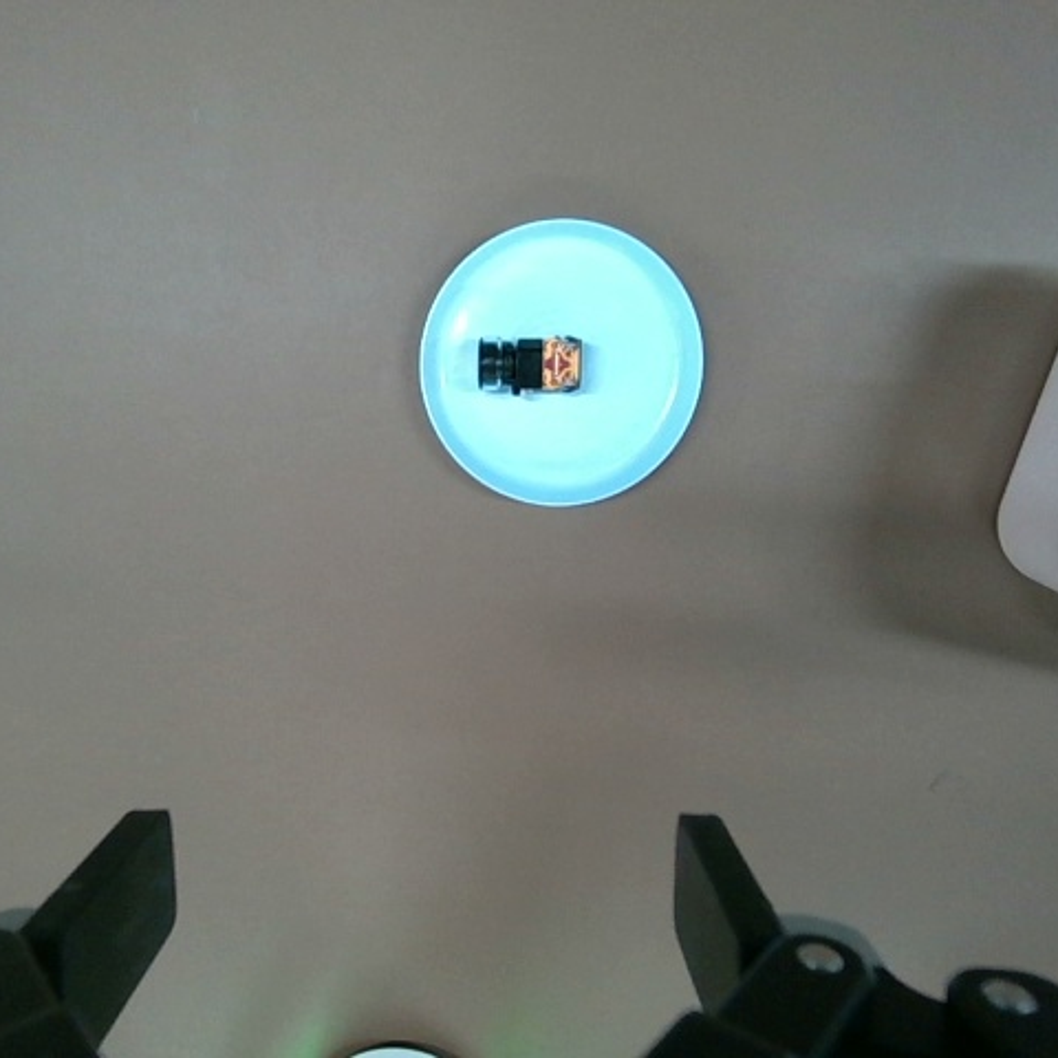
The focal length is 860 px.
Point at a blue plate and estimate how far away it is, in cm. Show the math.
Pixel: (552, 276)
Endpoints: (563, 219), (563, 505)
Apparent size = 505 - 219 = 286 px
Actual size: about 18.7 cm
Distance from the camera = focal length * actual size / apparent size = 860 * 18.7 / 286 = 56.2 cm
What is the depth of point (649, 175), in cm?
55.4
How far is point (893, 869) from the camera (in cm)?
64.2
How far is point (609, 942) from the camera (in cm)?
66.3
